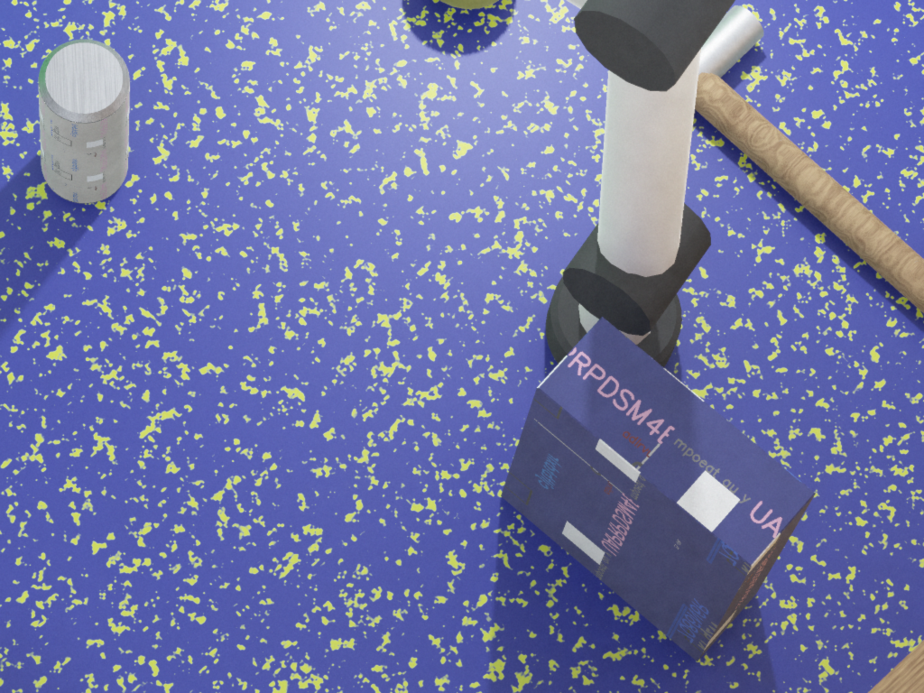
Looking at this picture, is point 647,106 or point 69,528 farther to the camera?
point 69,528

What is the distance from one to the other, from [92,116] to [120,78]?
29mm

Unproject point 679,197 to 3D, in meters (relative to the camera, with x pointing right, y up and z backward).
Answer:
(0.121, 0.083, -2.102)

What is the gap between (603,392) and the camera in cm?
209.7

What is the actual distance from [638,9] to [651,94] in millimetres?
87

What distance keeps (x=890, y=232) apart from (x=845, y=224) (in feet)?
0.09

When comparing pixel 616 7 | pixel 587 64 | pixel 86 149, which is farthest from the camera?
pixel 587 64

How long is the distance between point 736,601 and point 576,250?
0.28m

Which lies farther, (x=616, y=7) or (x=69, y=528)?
(x=69, y=528)

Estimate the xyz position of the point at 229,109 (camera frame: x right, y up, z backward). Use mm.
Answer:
(-144, 147, -2351)

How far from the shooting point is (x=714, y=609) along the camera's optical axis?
2.17 meters

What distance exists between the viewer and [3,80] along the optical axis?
2344 millimetres

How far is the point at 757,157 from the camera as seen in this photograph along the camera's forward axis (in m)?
2.35

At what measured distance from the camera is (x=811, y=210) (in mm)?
2349

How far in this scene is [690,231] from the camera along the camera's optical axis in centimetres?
219.0

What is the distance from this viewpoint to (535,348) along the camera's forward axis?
2316 millimetres

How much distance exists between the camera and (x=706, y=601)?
85.21 inches
